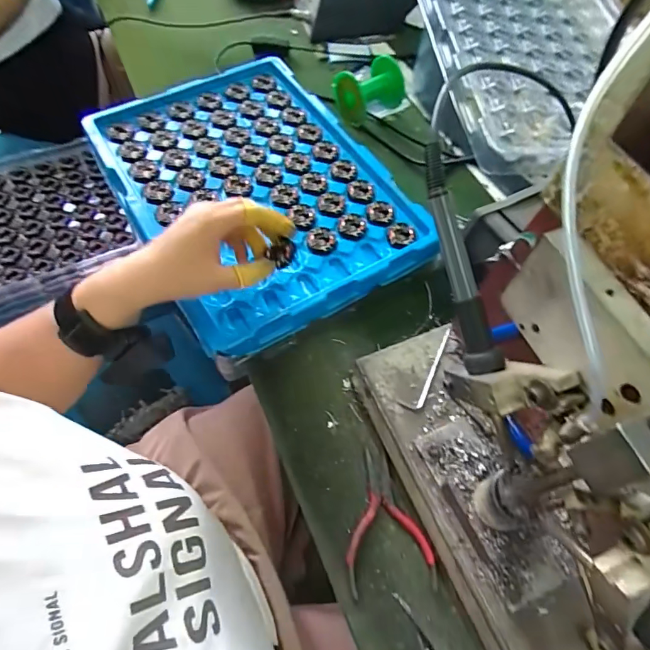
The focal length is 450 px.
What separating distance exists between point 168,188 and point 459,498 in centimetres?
43.1

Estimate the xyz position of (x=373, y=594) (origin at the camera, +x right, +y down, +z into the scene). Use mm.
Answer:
(38, 214, 361)

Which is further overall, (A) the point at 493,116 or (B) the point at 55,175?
(B) the point at 55,175

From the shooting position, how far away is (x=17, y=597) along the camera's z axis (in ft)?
0.693

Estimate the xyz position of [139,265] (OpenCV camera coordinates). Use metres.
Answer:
(-0.152, -0.049, 0.371)

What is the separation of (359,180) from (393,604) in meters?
0.423

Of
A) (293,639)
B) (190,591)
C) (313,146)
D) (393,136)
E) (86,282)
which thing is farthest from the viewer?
(393,136)

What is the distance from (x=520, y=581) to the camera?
12.44 inches

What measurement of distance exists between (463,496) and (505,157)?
33.5 centimetres

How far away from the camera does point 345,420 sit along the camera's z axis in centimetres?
43.1

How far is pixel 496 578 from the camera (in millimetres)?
318

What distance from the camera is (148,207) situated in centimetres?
49.8

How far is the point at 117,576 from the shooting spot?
9.97 inches

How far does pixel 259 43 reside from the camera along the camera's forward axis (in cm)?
70.3

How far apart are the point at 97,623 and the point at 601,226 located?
34.7 cm

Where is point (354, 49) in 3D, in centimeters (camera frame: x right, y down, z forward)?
(4.8, -45.2, 74.5)

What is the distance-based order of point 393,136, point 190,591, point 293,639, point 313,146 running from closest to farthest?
1. point 190,591
2. point 293,639
3. point 313,146
4. point 393,136

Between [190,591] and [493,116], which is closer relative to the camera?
[190,591]

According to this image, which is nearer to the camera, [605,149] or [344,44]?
[605,149]

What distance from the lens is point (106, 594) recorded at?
243 millimetres

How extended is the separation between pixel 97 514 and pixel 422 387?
0.859ft

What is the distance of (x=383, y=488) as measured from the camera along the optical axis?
1.282 feet

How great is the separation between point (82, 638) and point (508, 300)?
0.282 m
